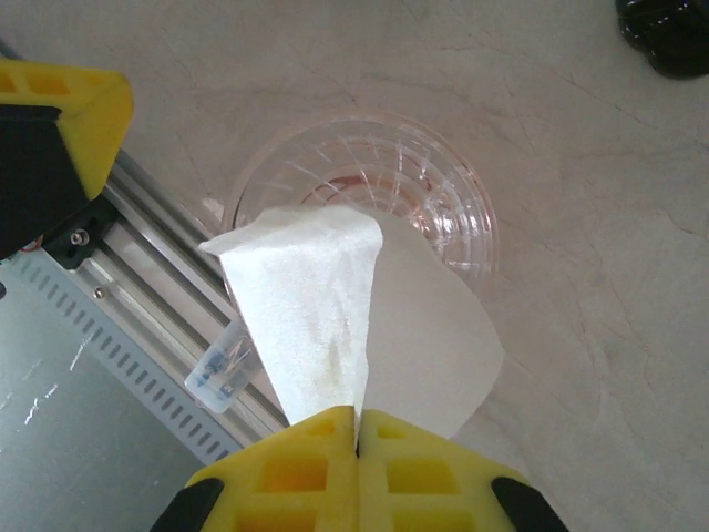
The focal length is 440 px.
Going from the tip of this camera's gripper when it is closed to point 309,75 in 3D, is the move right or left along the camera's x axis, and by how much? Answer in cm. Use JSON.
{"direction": "left", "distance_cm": 3.0}

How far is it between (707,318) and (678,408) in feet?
0.22

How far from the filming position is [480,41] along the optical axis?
0.29m

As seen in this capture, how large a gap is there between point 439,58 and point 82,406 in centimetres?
42.3

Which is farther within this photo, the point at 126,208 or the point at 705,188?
the point at 126,208

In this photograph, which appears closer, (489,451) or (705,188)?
(705,188)

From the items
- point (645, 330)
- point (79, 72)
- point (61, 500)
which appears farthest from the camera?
point (61, 500)

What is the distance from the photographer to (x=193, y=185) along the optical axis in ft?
1.13

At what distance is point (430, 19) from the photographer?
29.6 centimetres

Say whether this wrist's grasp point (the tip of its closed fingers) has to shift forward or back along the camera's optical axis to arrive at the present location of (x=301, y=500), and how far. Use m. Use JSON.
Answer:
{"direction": "back", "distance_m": 0.033}

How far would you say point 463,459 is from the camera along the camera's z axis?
0.07 meters

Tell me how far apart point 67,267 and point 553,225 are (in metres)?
0.39

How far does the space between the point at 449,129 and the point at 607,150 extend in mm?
107

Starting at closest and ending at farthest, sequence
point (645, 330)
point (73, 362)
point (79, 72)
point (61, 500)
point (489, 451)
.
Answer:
point (79, 72), point (645, 330), point (489, 451), point (73, 362), point (61, 500)

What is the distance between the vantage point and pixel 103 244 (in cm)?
36.8

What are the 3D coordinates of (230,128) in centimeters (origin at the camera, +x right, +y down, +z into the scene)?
(-9.1, -10.7, 33.2)

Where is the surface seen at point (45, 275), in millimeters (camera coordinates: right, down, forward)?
(-268, 7, 381)

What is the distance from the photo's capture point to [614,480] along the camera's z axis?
0.33 m

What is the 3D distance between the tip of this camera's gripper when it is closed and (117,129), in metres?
0.12

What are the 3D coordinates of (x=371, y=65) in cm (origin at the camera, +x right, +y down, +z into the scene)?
(1.6, -14.3, 30.8)

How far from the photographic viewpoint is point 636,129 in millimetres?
286

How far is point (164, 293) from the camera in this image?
14.39 inches

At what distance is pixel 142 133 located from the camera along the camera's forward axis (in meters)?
0.34

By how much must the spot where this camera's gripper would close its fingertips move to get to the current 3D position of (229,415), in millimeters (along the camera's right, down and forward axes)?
(-104, 92, 280)

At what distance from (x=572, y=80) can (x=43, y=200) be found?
1.005ft

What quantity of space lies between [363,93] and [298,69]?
5.2 cm
